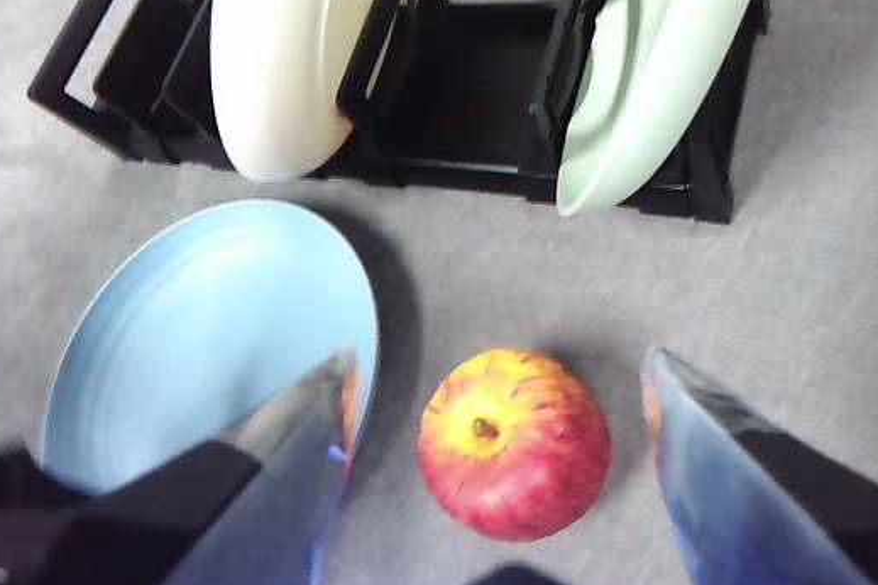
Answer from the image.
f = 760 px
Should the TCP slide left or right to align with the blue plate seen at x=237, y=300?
left

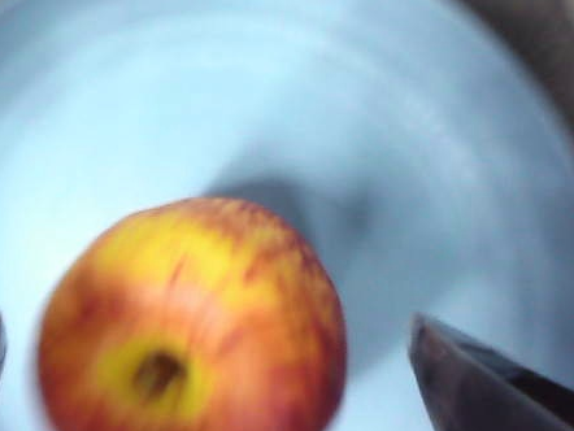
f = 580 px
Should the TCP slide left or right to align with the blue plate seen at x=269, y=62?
right

